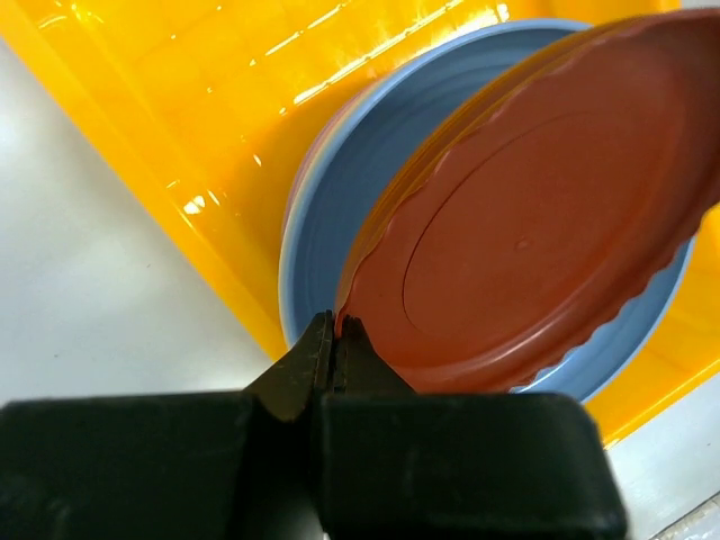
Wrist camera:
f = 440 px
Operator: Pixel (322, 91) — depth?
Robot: Roughly 9.0 inches.
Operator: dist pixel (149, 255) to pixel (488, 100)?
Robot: Roughly 7.5 inches.
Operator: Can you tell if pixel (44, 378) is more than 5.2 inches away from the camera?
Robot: Yes.
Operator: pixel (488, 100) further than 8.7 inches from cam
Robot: No.
